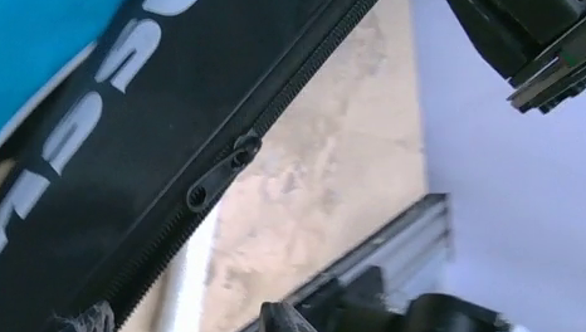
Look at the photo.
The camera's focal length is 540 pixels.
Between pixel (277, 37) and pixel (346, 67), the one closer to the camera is pixel (277, 37).
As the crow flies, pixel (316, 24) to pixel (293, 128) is 296 mm.
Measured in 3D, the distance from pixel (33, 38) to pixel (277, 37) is 156 mm.
